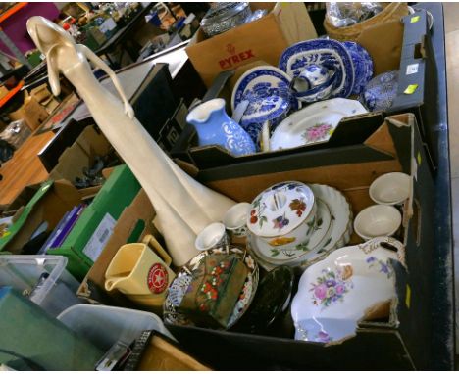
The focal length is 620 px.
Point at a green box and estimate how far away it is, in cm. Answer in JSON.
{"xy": [98, 222], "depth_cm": 133.4}
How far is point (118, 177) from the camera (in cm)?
141.3
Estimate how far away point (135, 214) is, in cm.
134.6
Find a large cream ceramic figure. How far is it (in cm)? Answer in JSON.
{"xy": [131, 142], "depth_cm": 122.3}
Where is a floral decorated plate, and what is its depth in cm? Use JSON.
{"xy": [345, 290], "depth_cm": 108.5}
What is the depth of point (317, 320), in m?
1.07
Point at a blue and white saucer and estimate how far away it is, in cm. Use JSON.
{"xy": [321, 58], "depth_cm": 145.6}
